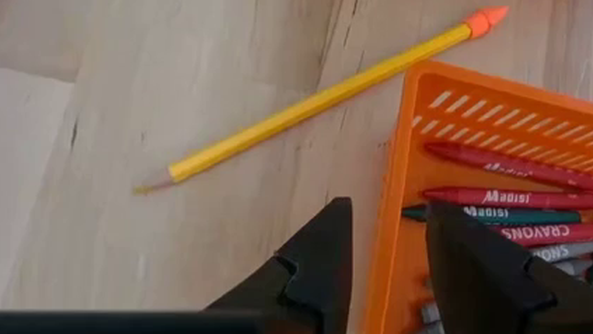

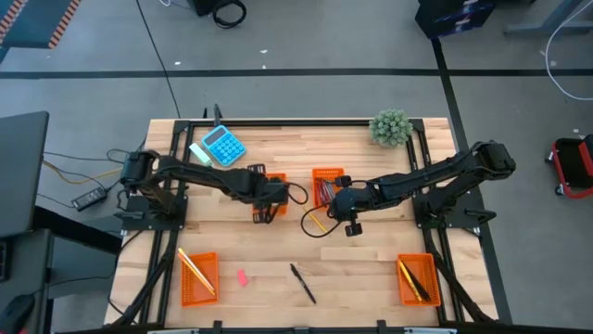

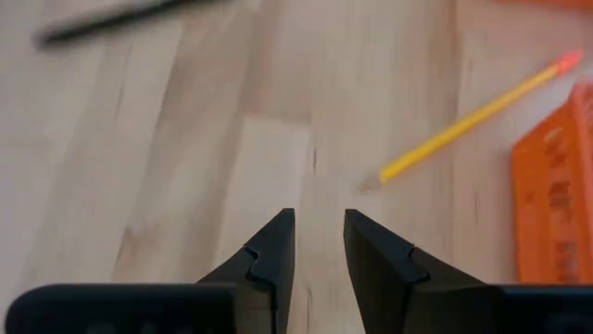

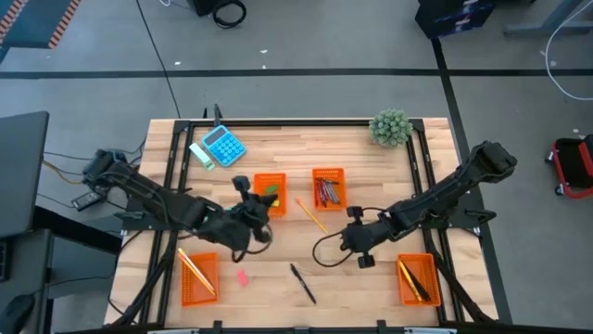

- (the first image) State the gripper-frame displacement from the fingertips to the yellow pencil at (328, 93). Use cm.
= left by 2.1, up by 0.5 and forward by 9.3
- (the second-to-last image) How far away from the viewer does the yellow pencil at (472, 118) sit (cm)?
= 19.0
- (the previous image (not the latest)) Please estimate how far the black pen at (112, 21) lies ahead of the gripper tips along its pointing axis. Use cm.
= 11.7
